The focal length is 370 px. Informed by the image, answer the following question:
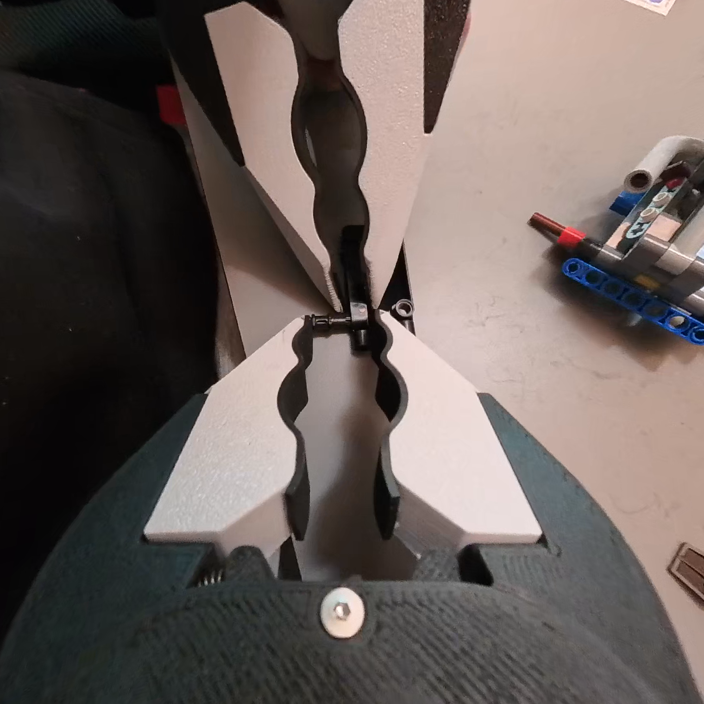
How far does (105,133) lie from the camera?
18.3 centimetres

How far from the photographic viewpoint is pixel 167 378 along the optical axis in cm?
15.0

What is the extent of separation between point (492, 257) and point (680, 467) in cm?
10.8

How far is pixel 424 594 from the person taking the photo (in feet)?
0.170

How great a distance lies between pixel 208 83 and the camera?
117 millimetres

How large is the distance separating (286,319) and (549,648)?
0.134m

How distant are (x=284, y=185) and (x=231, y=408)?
0.269ft

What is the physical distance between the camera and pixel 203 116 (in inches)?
7.48

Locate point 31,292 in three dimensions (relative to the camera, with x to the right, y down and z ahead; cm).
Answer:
(-9.8, -1.8, 11.1)

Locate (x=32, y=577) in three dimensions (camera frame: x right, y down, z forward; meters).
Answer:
(-0.096, 0.067, 0.109)

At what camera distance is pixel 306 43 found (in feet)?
0.442

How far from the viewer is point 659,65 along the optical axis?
0.673 ft

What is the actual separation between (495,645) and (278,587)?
29 mm

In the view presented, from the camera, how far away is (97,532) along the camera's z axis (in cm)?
6.1

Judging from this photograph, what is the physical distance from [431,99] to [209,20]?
7.0cm

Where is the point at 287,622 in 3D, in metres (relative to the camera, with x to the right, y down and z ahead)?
(-0.009, 0.035, 0.048)

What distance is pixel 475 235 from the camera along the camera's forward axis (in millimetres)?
173
